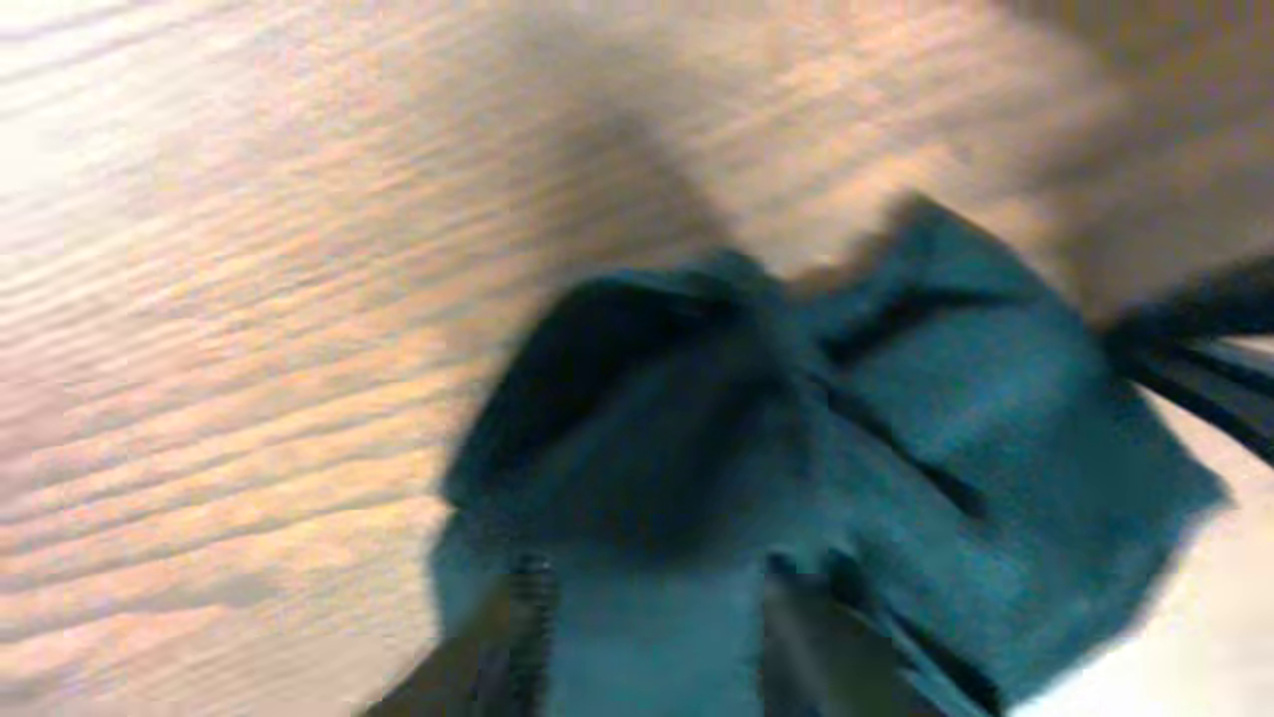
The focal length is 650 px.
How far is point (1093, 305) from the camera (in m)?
0.20
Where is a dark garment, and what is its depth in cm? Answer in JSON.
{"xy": [890, 431], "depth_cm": 19.2}
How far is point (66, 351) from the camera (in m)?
0.22
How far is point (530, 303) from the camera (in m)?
0.21
